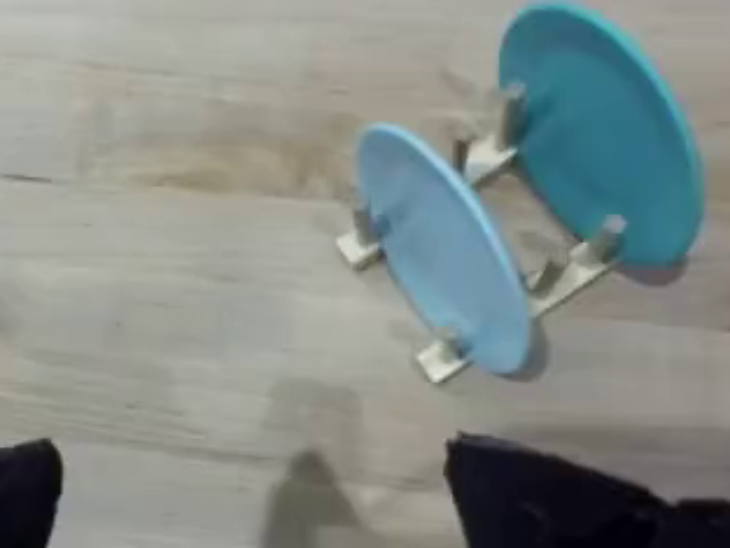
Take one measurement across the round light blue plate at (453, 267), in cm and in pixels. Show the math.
Physical size ≈ 10.9 cm
Edge pixels: (371, 129), (515, 369)
Size in the image = √((515 − 371)² + (369 − 129)²) = 280 px
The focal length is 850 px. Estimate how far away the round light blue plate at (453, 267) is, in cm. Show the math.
Distance = focal length × physical size ÷ size in the image = 850 × 10.9 ÷ 280 = 33.1 cm
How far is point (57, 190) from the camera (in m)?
0.455
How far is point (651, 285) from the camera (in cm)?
39.4
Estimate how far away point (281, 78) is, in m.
0.437
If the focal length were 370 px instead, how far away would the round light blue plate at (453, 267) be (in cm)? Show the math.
Distance = focal length × physical size ÷ size in the image = 370 × 10.9 ÷ 280 = 14.4 cm
